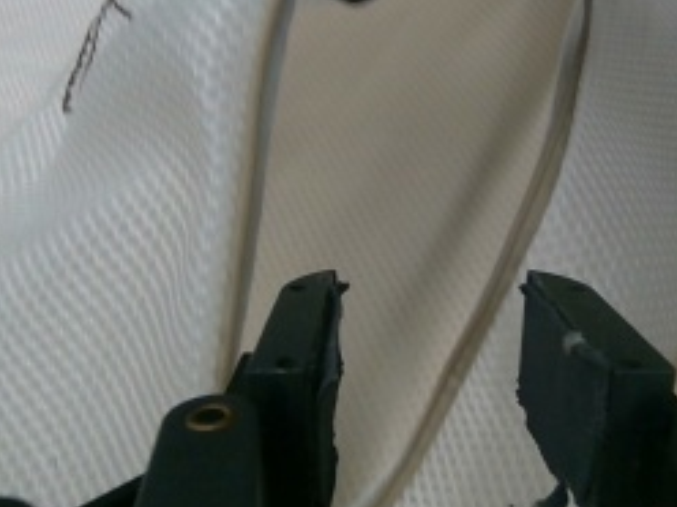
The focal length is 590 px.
Q1. what's the real distance the spot at pixel (449, 257) to the spot at pixel (301, 347)
Report lengths in inches. Round it.
A1. 5 inches

Q2. what's the real distance the spot at pixel (555, 325) to the spot at pixel (648, 494)
a: 10 inches
b: 5 inches
c: 2 inches
d: 1 inch
A2. d: 1 inch

Q3. what's the real distance the spot at pixel (241, 451) to the spot at pixel (184, 25)
a: 5 inches
b: 9 inches
c: 17 inches
A3. a: 5 inches

Q4. depth of the spot at pixel (648, 494)
a: 4 inches
b: 3 inches
A4. b: 3 inches

